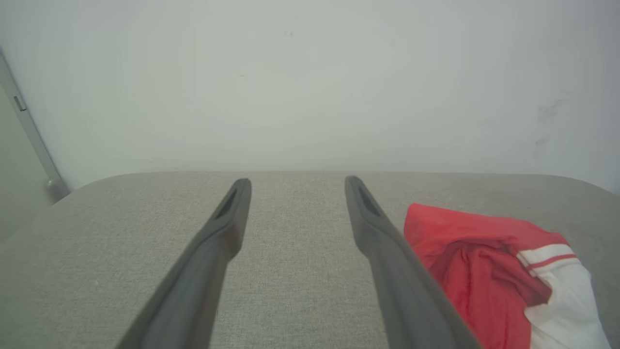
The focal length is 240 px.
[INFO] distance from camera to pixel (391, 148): 65.8 centimeters
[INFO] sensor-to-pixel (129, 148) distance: 62.3 centimeters
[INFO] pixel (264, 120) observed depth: 60.6 centimeters
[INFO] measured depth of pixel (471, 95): 60.2 centimeters
